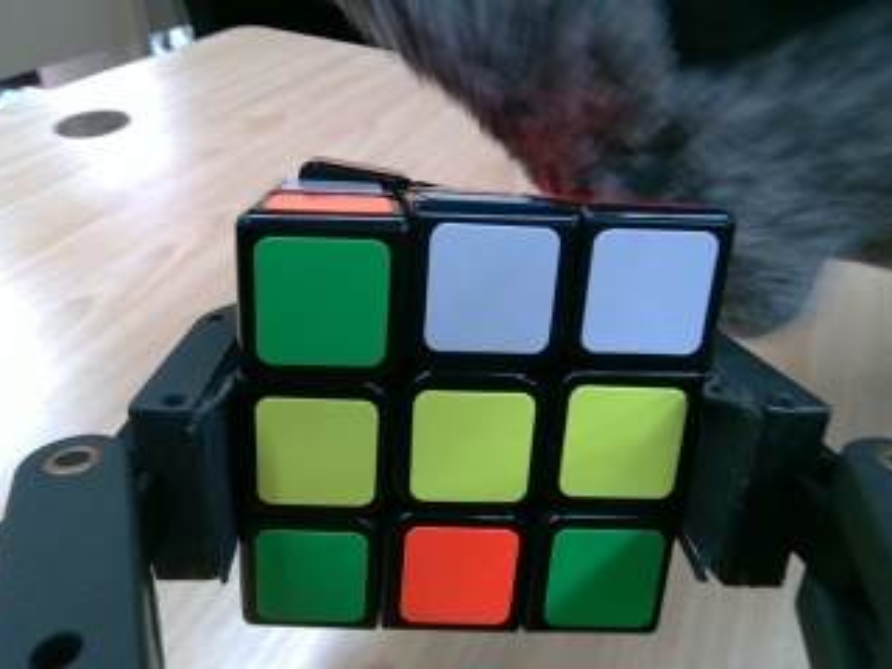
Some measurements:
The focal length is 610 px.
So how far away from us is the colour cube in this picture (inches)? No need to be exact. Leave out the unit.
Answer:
3
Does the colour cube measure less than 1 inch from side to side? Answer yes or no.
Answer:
No.
